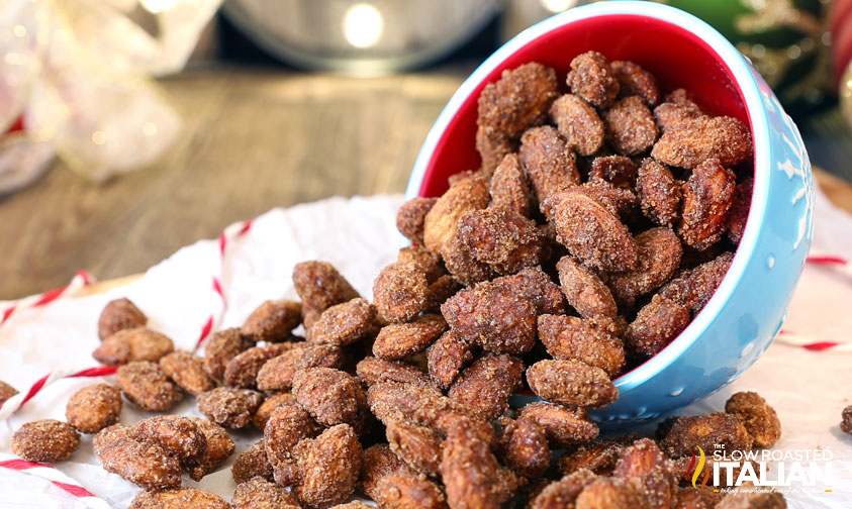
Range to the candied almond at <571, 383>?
30.0 centimetres

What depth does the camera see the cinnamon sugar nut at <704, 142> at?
32.1 centimetres

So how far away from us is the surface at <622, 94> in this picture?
35.1 centimetres

